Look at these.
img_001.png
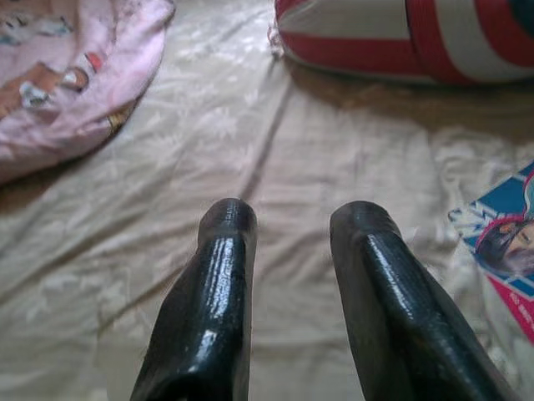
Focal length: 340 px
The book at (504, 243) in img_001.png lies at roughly 425 millimetres from the camera.
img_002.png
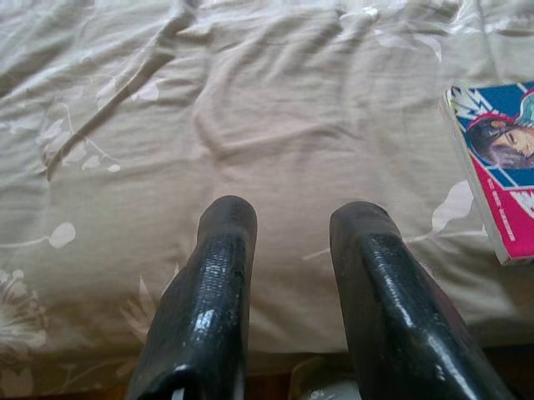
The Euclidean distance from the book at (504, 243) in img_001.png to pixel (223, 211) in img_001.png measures 462 millimetres.
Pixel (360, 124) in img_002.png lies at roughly 289 millimetres from the camera.
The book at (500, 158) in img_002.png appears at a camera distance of 255 millimetres.
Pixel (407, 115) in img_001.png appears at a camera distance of 620 millimetres.
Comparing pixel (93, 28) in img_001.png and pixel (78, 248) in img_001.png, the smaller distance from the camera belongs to pixel (78, 248) in img_001.png.
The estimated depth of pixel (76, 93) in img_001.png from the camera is 592 millimetres.
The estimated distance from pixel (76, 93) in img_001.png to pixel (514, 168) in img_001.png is 747 millimetres.
